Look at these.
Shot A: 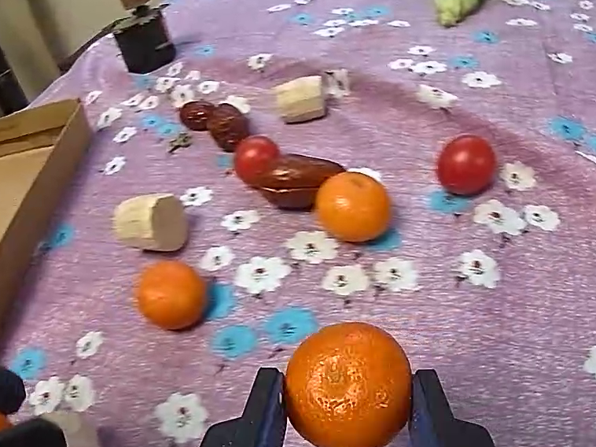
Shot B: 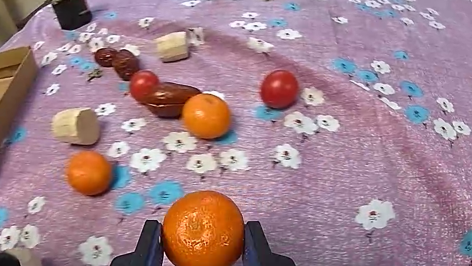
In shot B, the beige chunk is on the left.
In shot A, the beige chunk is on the left.
